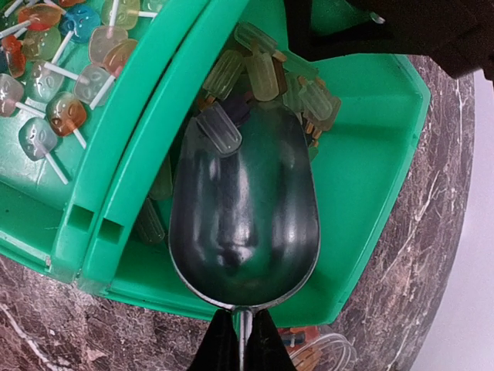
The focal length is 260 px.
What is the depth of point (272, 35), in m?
0.123
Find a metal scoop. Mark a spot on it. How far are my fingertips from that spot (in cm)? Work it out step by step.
Where the fingertips would meet: at (240, 320), depth ~ 9.4 cm
Metal scoop: at (243, 224), depth ~ 9.7 cm
Forward = object depth - fingertip depth = 9.7 - 9.4 = 0.3 cm
Right of the fingertips ~ 0.1 cm
Down from the fingertips ~ -3.8 cm
Total distance = sqrt(forward**2 + right**2 + down**2) = sqrt(0.3**2 + 0.1**2 + (-3.8)**2) = 3.8 cm
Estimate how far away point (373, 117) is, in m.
0.142
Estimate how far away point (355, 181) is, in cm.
14.1
